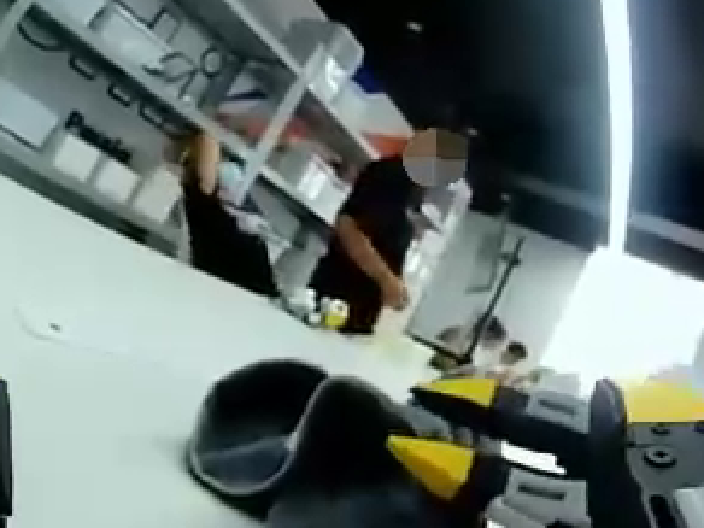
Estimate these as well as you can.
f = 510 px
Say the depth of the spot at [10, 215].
The range from the camera to the spot at [10, 215] is 58 cm.
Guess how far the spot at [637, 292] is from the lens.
The range from the camera to the spot at [637, 292] is 567 cm.
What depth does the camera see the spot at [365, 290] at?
The spot at [365, 290] lies at roughly 198 cm from the camera.
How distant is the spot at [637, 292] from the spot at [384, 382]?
The straight-line distance between the spot at [384, 382] and the spot at [637, 292] is 574 cm.
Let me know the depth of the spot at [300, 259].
The spot at [300, 259] is at a depth of 445 cm.
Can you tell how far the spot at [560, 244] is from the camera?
Seen from the camera, the spot at [560, 244] lies at a depth of 640 cm.
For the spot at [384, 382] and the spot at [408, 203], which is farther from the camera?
Checking the spot at [384, 382] against the spot at [408, 203], the farther from the camera turns out to be the spot at [408, 203].
